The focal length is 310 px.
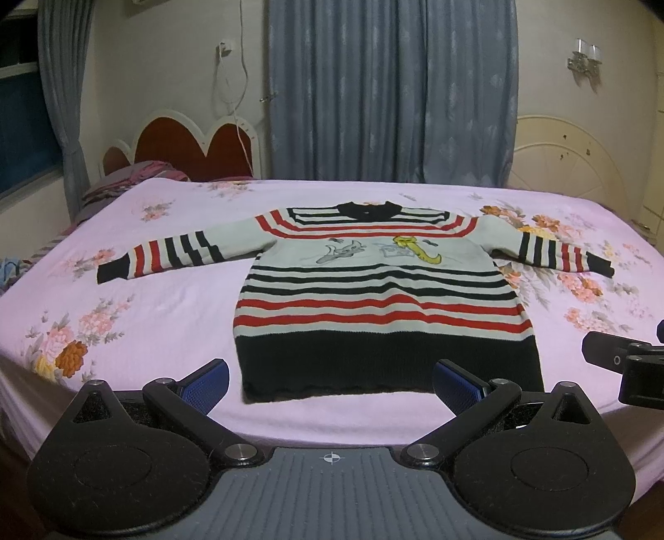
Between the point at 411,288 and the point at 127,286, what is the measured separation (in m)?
0.496

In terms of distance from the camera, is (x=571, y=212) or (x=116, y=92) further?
(x=116, y=92)

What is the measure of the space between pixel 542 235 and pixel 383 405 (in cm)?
64.8

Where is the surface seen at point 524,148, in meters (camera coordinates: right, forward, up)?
(1.320, 1.683, 0.959)

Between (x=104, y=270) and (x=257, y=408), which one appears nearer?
(x=257, y=408)

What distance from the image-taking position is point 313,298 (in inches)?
17.76

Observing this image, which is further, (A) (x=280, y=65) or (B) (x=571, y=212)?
(A) (x=280, y=65)

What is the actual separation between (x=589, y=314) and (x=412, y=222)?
43.7 centimetres

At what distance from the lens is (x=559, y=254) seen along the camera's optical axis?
1.859 ft

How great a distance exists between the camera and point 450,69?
146.7 centimetres

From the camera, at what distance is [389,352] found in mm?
364

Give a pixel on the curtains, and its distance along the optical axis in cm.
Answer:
[390,91], 162.6 cm

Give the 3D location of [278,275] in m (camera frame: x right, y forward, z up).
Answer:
(-0.089, 0.506, 0.020)

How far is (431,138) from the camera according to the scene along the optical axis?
1711 millimetres

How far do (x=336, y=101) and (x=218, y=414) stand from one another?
1.889m

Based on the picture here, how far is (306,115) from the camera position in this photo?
5.675 ft

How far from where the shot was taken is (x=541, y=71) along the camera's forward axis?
1377 mm

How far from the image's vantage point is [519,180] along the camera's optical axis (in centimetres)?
180.2
